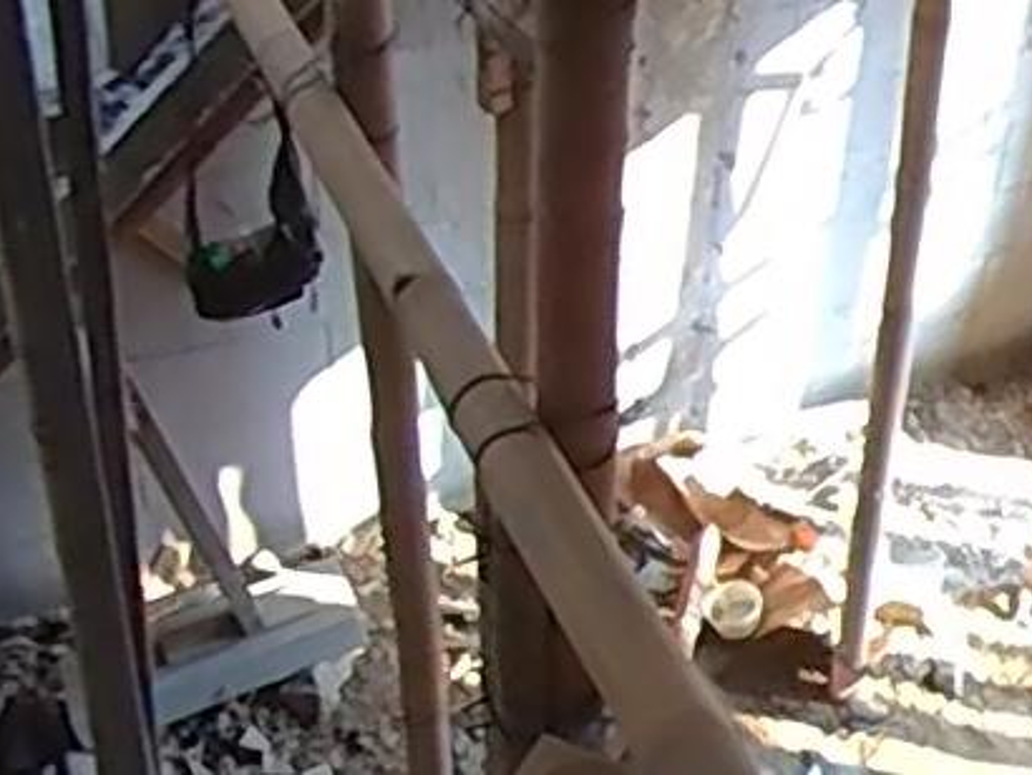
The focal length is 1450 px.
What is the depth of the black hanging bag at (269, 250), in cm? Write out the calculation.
Edge pixels: (273, 101), (273, 312)
Physical size ~ 27.8 cm
Size in the image = 312 - 101 = 211 px
Distance from the camera = focal length * physical size / size in the image = 1450 * 27.8 / 211 = 191.0 cm
